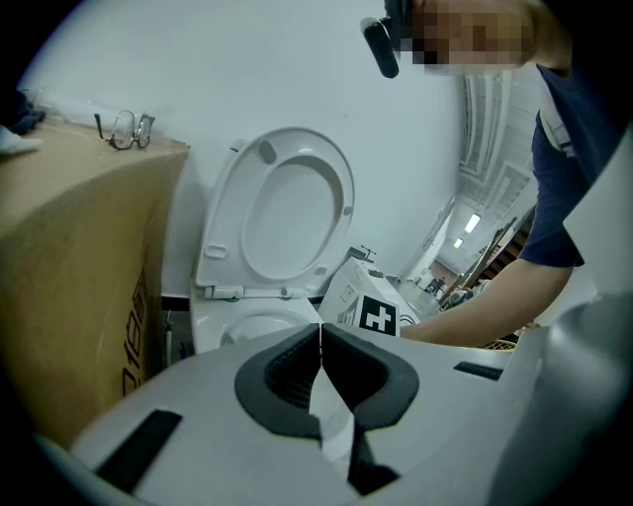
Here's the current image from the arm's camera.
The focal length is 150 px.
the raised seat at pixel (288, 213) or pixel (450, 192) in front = raised seat at pixel (288, 213)
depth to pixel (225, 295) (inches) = 11.5
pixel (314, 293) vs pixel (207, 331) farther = pixel (314, 293)
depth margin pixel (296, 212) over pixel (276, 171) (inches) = 3.1
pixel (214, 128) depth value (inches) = 11.0
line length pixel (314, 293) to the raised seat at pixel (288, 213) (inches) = 33.4
